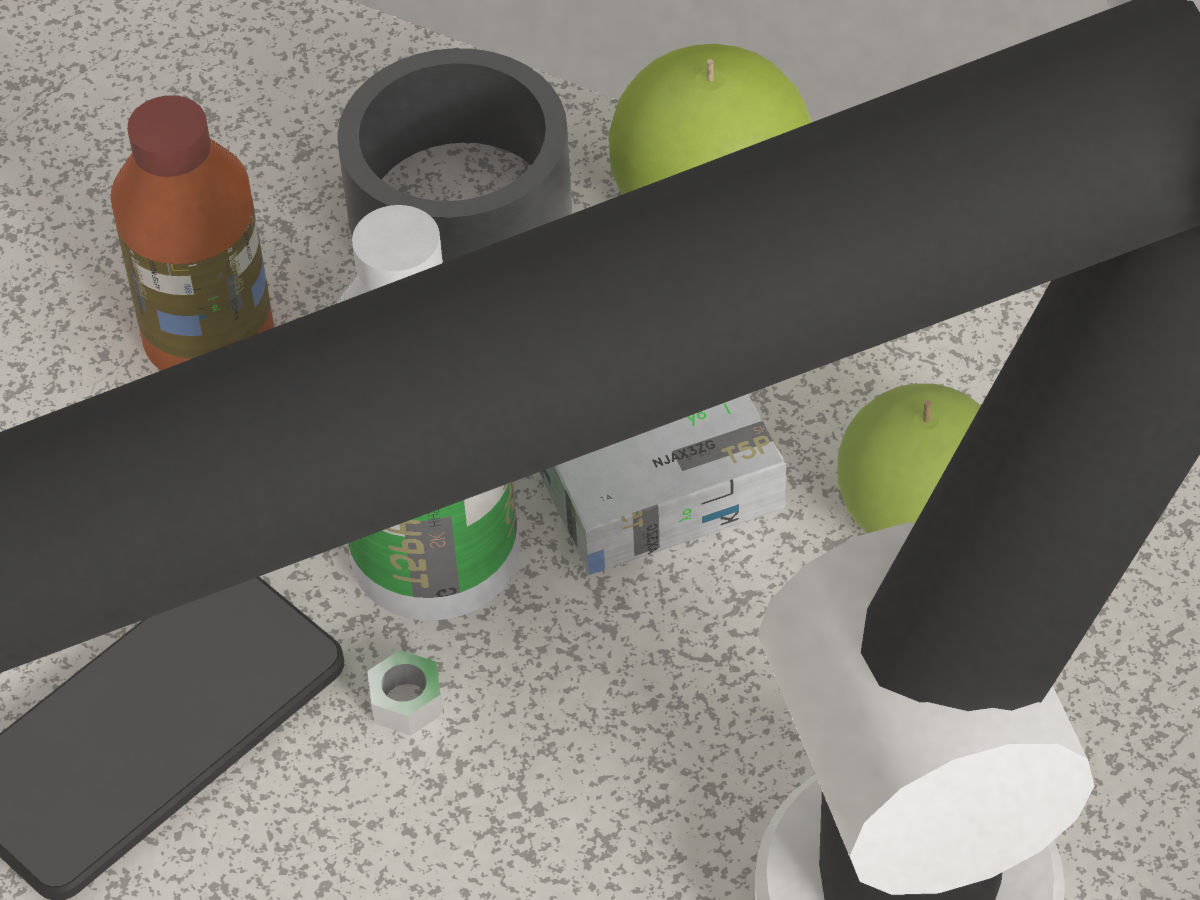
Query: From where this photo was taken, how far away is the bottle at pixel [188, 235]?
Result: 4.2 feet
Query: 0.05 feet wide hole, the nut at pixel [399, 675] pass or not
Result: no
